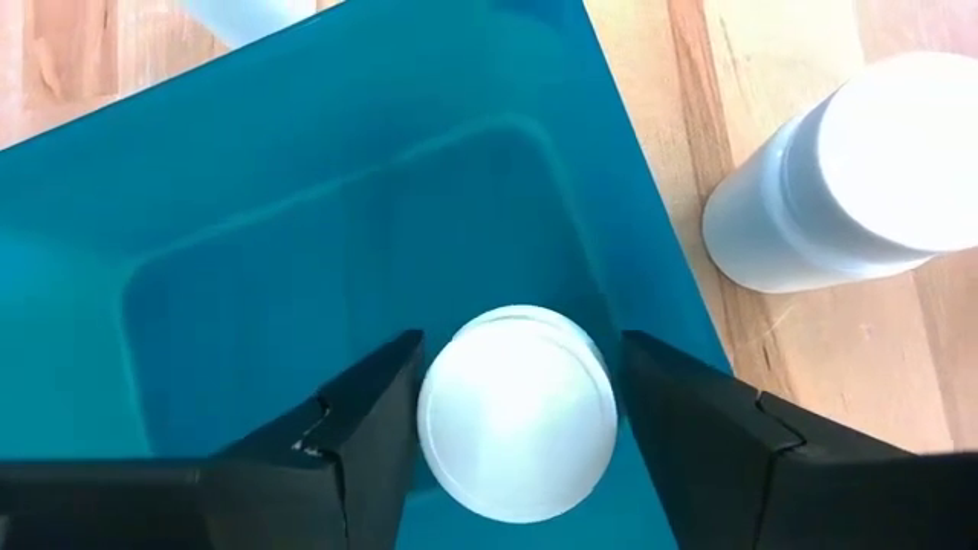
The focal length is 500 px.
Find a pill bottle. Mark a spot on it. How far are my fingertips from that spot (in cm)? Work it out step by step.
Where the fingertips would meet: at (534, 357), depth ~ 10.9 cm
Pill bottle: at (517, 413), depth ~ 8.9 cm
Ahead = object depth - fingertip depth = 8.9 - 10.9 = -2.0 cm
Right of the fingertips ~ -0.5 cm
Down from the fingertips ~ 0.7 cm
Total distance = sqrt(ahead**2 + right**2 + down**2) = sqrt((-2.0)**2 + (-0.5)**2 + 0.7**2) = 2.2 cm
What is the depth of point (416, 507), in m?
0.158
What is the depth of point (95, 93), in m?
0.197
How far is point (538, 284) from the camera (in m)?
0.161
